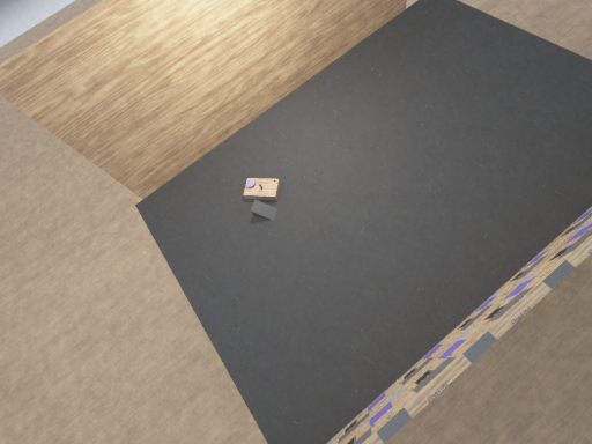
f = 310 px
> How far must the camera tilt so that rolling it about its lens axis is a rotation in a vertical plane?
63°
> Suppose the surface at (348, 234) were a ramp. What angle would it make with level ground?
0°
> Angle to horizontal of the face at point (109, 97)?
90°
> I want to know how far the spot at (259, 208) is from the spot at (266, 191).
8 cm
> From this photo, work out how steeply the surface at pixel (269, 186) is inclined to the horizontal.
1°
